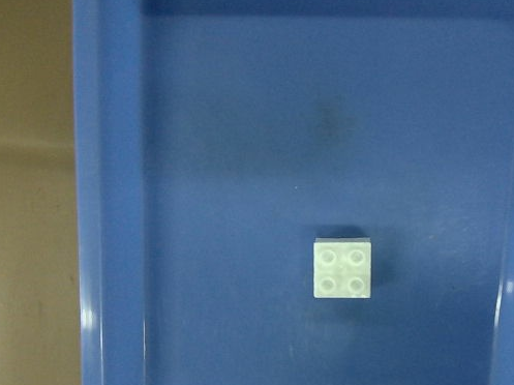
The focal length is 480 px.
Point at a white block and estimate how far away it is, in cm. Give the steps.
Location: (343, 260)
Endpoints: (342, 238), (342, 297)
Apparent size = 297 − 238 = 59 px
True size ≈ 3.8 cm
Distance = focal length × true size ÷ apparent size = 480 × 3.8 ÷ 59 = 30.9 cm
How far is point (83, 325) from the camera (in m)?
0.297
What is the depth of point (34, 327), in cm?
33.3
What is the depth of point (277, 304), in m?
0.324
